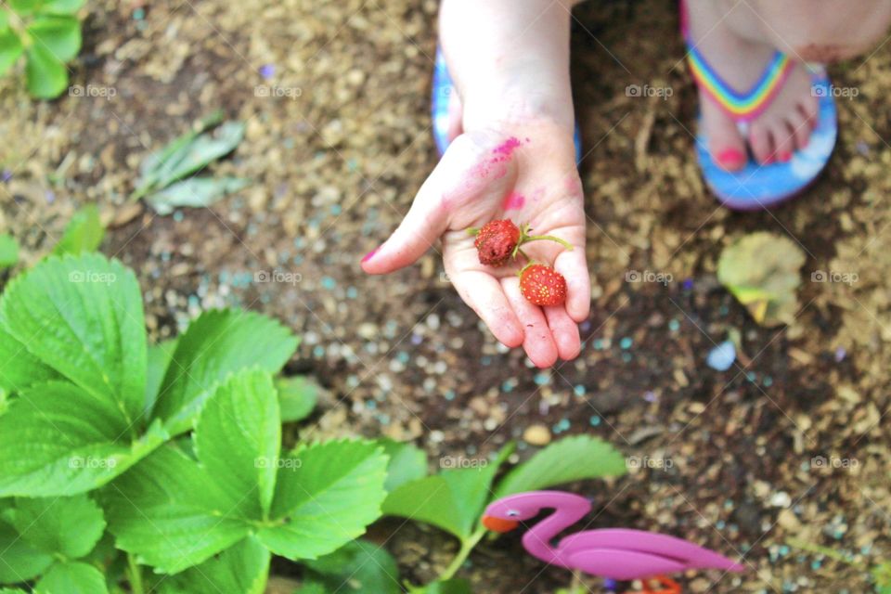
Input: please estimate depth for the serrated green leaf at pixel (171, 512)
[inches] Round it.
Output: 25 inches
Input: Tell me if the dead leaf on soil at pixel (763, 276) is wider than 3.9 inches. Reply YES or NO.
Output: NO
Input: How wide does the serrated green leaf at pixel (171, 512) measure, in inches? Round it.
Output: 2 inches
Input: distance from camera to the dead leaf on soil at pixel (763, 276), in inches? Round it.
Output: 29 inches
